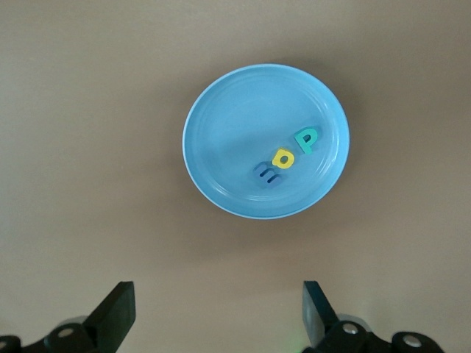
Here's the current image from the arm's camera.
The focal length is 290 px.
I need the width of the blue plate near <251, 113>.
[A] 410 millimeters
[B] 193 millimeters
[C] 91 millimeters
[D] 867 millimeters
[B] 193 millimeters
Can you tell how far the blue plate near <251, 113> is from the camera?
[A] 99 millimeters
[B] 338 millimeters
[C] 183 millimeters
[B] 338 millimeters
